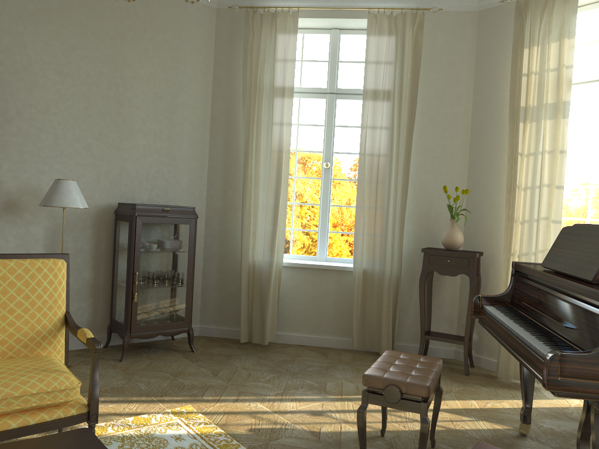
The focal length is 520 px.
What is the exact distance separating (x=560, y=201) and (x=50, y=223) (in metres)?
4.40

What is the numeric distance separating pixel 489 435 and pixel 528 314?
93 centimetres

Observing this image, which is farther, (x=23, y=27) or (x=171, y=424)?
(x=23, y=27)

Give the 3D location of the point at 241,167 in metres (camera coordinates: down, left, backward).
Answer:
(-0.60, 0.62, -5.49)

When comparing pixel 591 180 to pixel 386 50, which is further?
pixel 386 50

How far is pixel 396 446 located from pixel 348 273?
2.34 metres

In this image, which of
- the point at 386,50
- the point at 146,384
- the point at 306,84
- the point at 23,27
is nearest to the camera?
the point at 146,384

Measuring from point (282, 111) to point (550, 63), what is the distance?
2.44 metres

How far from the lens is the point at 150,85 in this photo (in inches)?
201

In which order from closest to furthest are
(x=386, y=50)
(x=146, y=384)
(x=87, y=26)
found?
(x=146, y=384) → (x=87, y=26) → (x=386, y=50)

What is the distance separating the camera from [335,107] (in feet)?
18.6

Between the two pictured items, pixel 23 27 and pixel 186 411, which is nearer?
pixel 186 411

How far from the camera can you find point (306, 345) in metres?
5.42

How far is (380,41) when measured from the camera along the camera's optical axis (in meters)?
5.11

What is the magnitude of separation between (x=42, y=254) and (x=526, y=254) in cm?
377

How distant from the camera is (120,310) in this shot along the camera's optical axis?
470 cm

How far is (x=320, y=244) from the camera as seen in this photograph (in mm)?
5694

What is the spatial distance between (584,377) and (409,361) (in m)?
1.13

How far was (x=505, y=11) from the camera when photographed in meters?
4.93

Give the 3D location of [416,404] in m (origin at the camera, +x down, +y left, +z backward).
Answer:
(0.94, -0.61, -2.71)

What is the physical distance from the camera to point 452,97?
5208 millimetres

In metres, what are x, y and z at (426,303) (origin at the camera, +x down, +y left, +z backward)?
(0.79, -1.26, -5.15)

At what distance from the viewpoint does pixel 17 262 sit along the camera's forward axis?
9.17 feet
